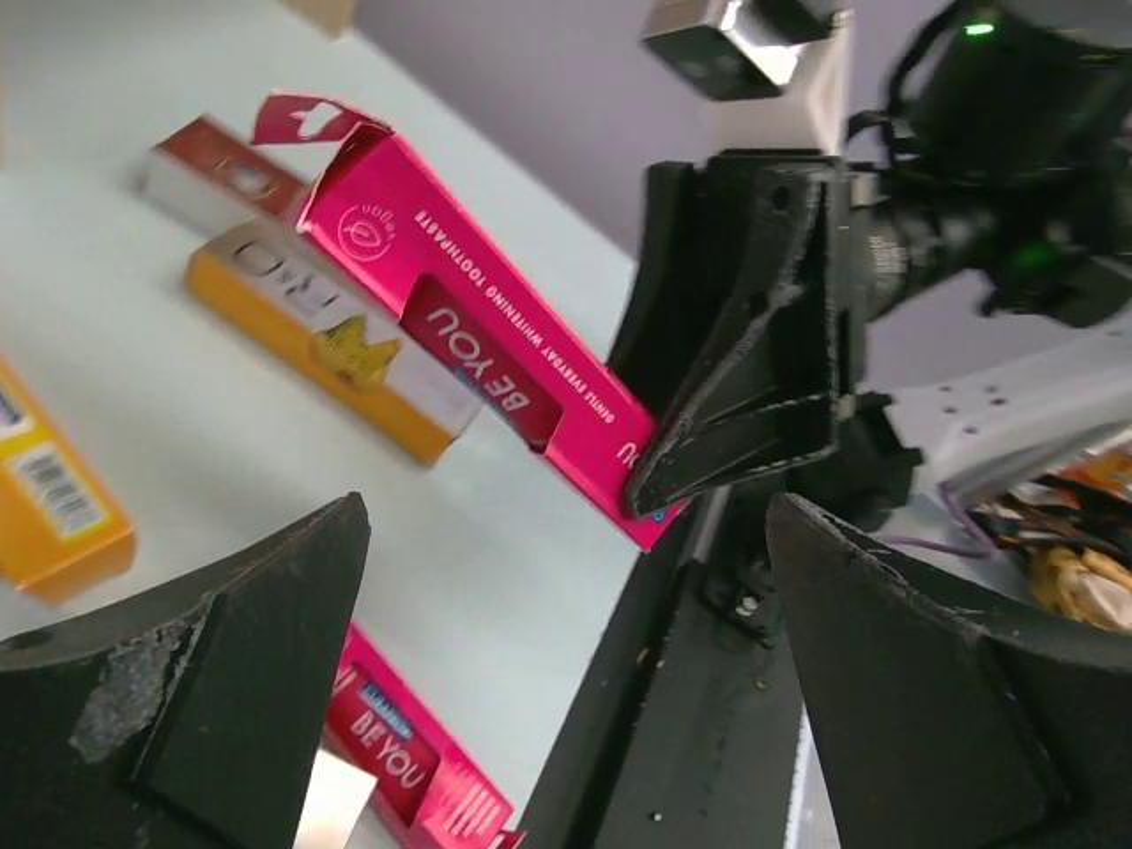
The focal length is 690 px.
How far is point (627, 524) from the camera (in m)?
0.246
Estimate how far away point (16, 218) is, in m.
0.391
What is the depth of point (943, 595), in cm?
9.0
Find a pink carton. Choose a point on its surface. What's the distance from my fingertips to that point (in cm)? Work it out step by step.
Where the fingertips would meet: pixel (563, 511), depth: about 14.9 cm
Pink carton: pixel (379, 213), depth: about 17.7 cm
Forward = object depth - fingertip depth = 17.7 - 14.9 = 2.8 cm
Right of the fingertips: about -4.8 cm
Down from the fingertips: about -7.3 cm
Straight-line distance = sqrt(forward^2 + right^2 + down^2) = sqrt(2.8^2 + (-4.8)^2 + (-7.3)^2) = 9.2 cm
